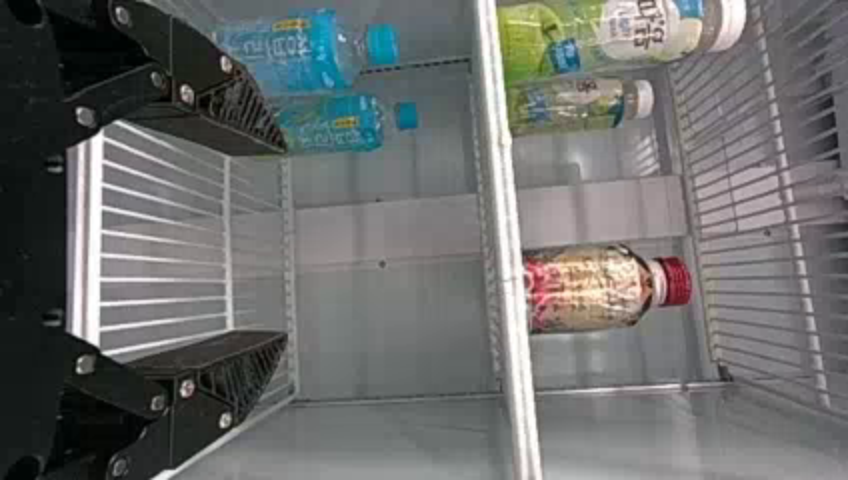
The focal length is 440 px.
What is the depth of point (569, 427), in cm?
42.4
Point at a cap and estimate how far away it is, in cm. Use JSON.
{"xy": [381, 41], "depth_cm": 35.3}
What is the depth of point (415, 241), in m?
0.62
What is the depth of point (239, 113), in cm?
14.4
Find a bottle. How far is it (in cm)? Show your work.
Pixel: (597, 285)
Opposite edges: (605, 247), (611, 327)
Span in the image = sqrt((611 - 605)**2 + (327 - 247)**2) = 80 px
Real span ~ 5.8 cm
Distance from the camera = focal length * real span / span in the image = 440 * 5.8 / 80 = 31.9 cm
